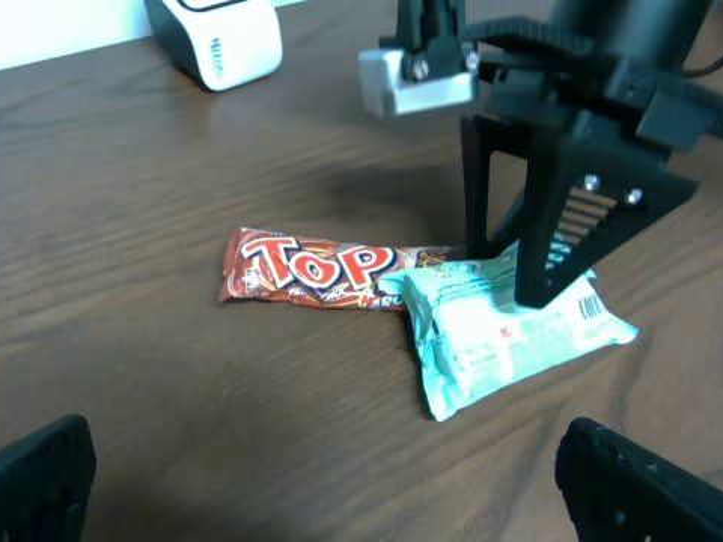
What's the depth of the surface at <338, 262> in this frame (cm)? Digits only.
27.9
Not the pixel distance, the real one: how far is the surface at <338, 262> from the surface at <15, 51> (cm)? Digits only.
42.0
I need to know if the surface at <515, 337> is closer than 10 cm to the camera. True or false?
False.
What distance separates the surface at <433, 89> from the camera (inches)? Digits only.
7.2
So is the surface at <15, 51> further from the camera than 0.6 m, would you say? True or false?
False.
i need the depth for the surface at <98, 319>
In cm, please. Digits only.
26.2
